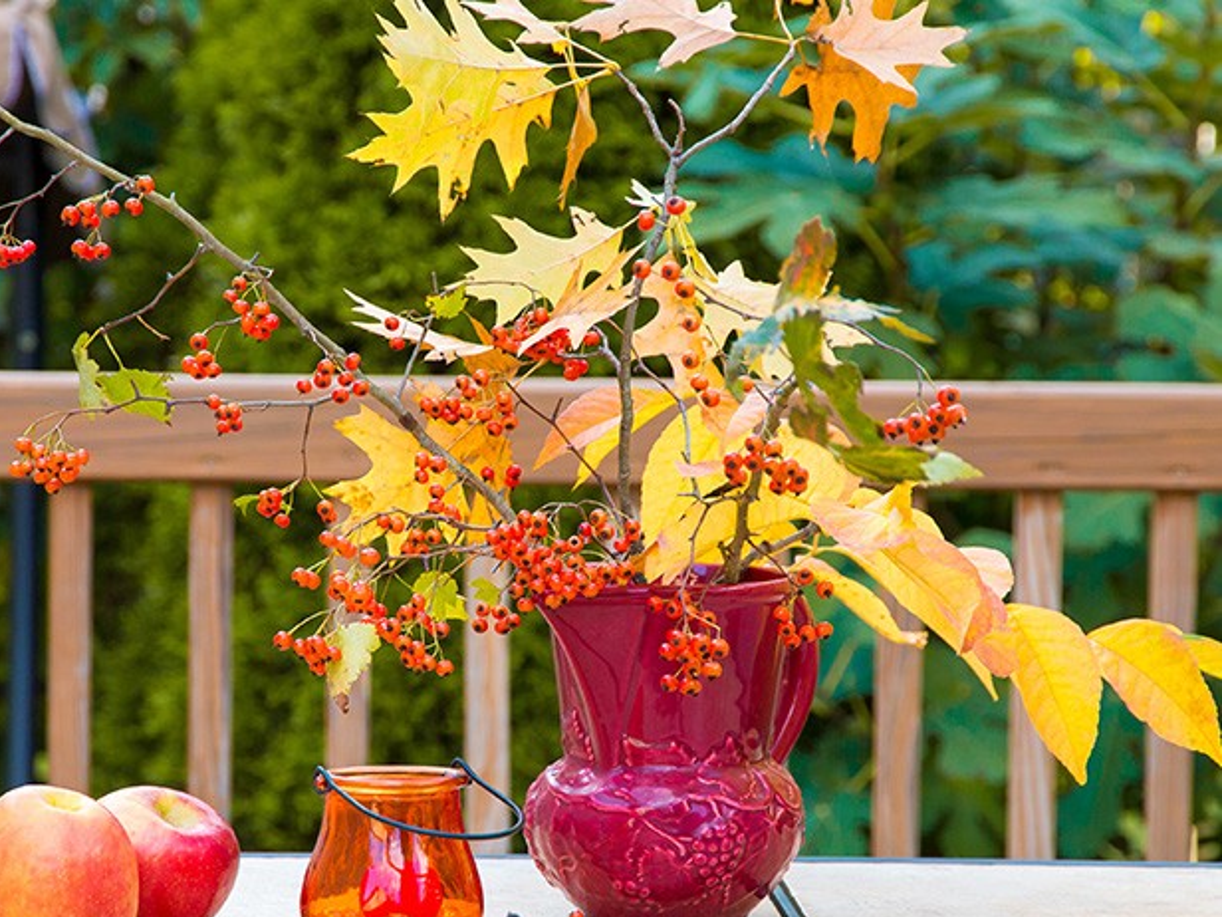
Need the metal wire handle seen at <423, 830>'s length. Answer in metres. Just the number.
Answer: 0.10
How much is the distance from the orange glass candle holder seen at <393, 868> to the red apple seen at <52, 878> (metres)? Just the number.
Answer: 0.16
